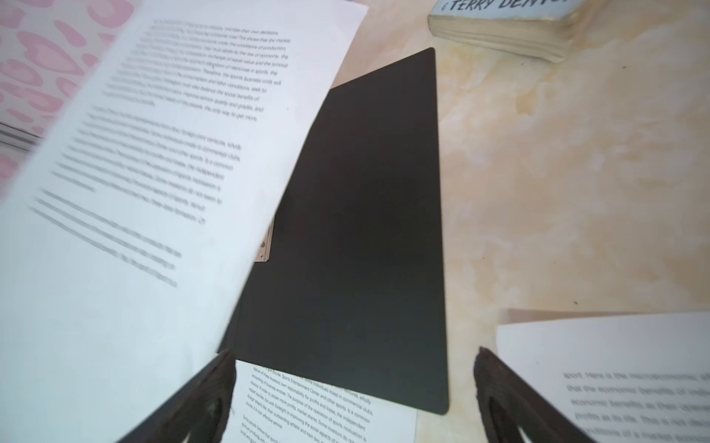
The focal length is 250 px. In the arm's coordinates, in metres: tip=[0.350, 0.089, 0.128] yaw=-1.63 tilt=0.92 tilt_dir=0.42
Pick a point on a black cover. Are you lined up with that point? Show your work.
Black cover: at (338, 319)
Where the gripper would land, going straight down: (429, 336)
Gap right in the picture ≈ -0.081 m
Gap up in the picture ≈ 0.010 m
Picture right, in the arm's axes = (cos(yaw), sin(yaw)) = (cos(-1.63), sin(-1.63)) = (-0.059, -0.998)
Picture up, in the arm's axes = (-sin(yaw), cos(yaw)) = (0.998, -0.059)
Move = gap right * picture right + gap up * picture up = -0.081 * (-0.059, -0.998) + 0.010 * (0.998, -0.059) = (0.015, 0.080) m
New position = tip + move = (0.350, 0.089) + (0.015, 0.080) = (0.365, 0.169) m
Length of the move = sqrt(0.015^2 + 0.080^2) = 0.081 m
Lined up (within 0.02 m)? 0.081 >= 0.02, so no
